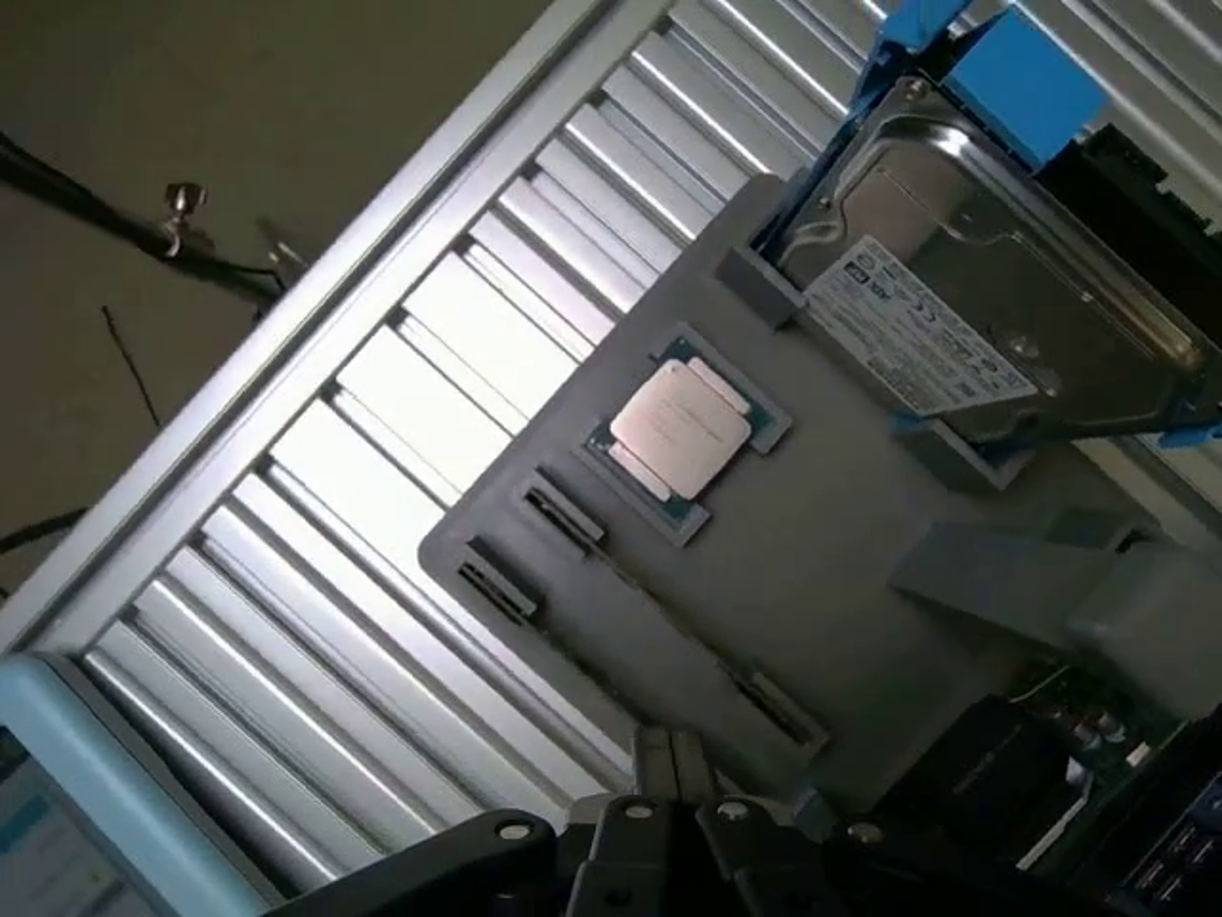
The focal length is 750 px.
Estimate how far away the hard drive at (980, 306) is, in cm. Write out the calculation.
Real size ≈ 9.8 cm
Opposite edges: (831, 168), (1119, 433)
Size in pixels = √((1119 - 831)² + (433 - 168)²) = 391 px
Distance = focal length × real size / size in pixels = 750 × 9.8 / 391 = 18.8 cm
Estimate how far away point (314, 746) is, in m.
0.297
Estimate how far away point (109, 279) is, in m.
1.192
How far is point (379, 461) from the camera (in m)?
0.300
